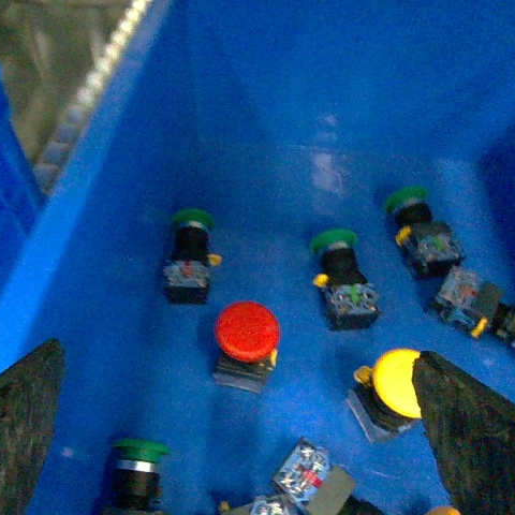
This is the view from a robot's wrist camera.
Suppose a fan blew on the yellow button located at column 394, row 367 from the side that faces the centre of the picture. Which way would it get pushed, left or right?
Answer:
right
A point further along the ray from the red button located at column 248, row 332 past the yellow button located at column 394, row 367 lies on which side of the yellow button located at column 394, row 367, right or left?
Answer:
right
